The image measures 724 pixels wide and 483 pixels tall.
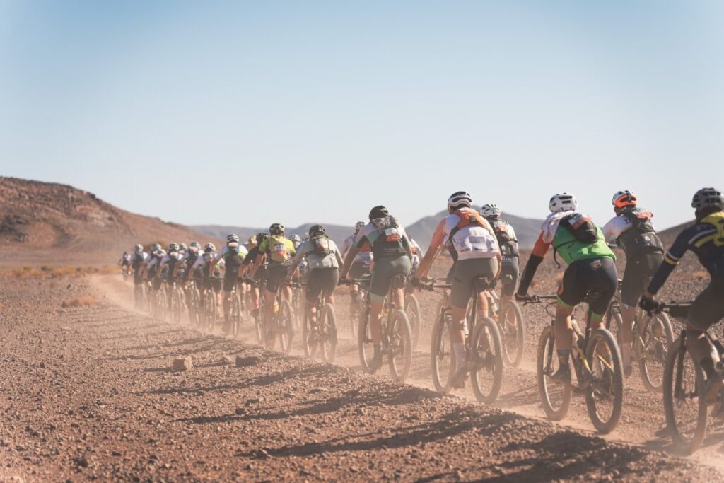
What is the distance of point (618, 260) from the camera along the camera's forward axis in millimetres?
48312

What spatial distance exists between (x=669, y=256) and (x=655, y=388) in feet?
12.2

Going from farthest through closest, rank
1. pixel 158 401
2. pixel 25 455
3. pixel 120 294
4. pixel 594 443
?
pixel 120 294 > pixel 158 401 > pixel 25 455 > pixel 594 443

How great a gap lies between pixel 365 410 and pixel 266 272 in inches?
376

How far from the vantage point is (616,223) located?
10.3 meters

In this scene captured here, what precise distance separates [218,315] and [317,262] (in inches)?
355

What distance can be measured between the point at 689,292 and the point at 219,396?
19.6 meters

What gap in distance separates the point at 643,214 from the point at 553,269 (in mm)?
37791

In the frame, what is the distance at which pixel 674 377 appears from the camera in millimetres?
7359

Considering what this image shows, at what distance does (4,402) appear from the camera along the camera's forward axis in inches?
455

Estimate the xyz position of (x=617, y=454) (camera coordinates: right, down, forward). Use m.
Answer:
(2.07, 1.72, 6.77)

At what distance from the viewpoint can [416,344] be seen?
1625cm

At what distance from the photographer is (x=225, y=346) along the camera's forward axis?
1723 centimetres

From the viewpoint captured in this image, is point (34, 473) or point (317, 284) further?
point (317, 284)

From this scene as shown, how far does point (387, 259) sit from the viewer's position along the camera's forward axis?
11.6m

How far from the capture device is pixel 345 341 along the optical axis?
701 inches

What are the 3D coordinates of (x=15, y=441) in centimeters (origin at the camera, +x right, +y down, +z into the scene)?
(-376, 217, 909)

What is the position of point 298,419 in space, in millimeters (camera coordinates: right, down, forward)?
(-698, 1958, 9242)

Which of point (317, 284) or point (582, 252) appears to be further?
point (317, 284)

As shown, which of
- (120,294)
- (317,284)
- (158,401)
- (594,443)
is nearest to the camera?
(594,443)

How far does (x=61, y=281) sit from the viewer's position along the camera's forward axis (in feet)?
200

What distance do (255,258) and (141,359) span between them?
298 centimetres

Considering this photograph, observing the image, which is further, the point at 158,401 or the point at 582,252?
the point at 158,401
